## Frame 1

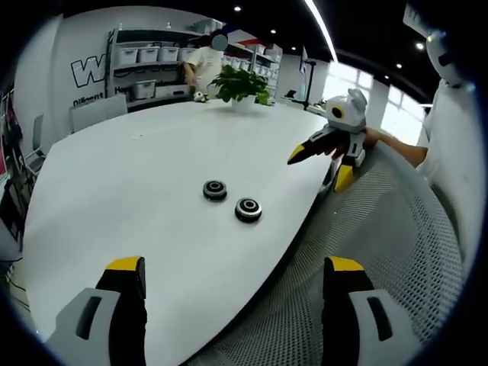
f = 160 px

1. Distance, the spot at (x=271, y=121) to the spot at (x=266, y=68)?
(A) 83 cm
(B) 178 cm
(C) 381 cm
(C) 381 cm
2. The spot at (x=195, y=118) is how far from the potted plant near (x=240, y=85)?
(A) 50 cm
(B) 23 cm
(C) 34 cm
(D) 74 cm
(C) 34 cm
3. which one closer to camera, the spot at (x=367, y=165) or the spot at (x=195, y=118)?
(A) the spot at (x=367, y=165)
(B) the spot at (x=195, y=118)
(A) the spot at (x=367, y=165)
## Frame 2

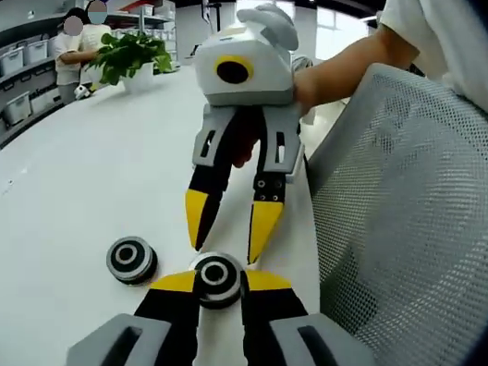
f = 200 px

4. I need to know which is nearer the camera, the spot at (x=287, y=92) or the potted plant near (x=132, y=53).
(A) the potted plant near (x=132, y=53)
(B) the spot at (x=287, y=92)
(B) the spot at (x=287, y=92)
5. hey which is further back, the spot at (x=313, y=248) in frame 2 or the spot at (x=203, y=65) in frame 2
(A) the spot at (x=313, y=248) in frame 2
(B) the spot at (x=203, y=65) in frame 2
(A) the spot at (x=313, y=248) in frame 2
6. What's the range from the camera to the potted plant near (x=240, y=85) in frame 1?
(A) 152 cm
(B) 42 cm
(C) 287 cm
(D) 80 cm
(D) 80 cm
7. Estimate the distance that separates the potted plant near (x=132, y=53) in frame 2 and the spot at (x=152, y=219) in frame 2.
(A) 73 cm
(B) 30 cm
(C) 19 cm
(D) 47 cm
(A) 73 cm
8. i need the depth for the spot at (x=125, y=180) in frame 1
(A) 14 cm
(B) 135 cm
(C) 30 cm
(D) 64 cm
(C) 30 cm
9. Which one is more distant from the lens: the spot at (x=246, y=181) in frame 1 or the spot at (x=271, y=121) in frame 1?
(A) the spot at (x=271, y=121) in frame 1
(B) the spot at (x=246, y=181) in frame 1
(A) the spot at (x=271, y=121) in frame 1
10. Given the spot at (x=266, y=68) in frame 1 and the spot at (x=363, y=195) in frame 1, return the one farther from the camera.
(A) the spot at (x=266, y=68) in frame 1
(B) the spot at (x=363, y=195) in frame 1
(A) the spot at (x=266, y=68) in frame 1
